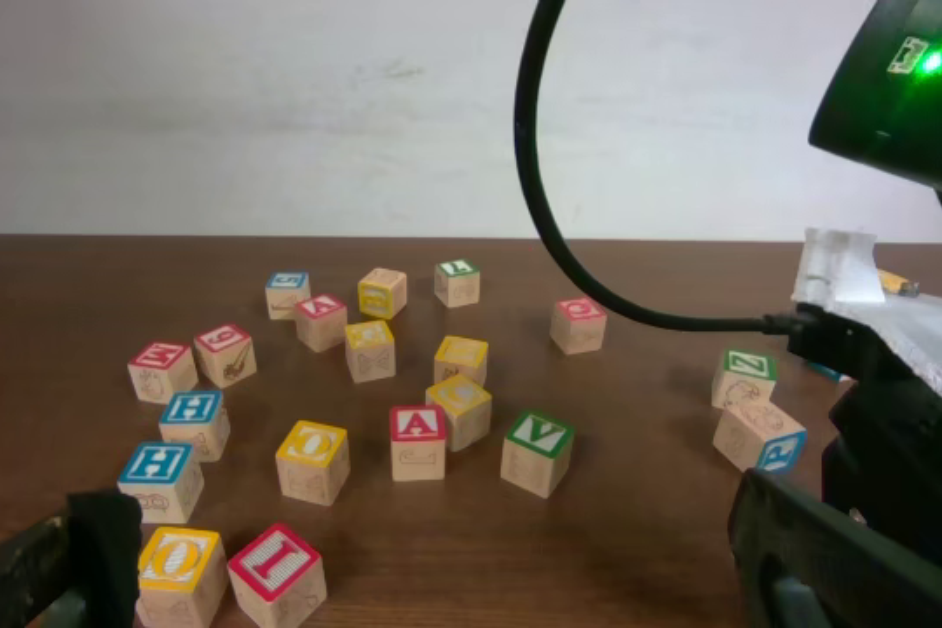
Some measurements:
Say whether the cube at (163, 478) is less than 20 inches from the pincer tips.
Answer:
yes
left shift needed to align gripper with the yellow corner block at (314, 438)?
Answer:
yes
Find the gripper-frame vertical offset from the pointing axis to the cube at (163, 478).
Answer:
5.0 inches down
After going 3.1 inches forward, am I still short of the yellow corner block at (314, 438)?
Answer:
yes
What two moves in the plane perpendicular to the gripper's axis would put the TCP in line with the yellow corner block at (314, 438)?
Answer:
2.2 inches left / 4.9 inches down
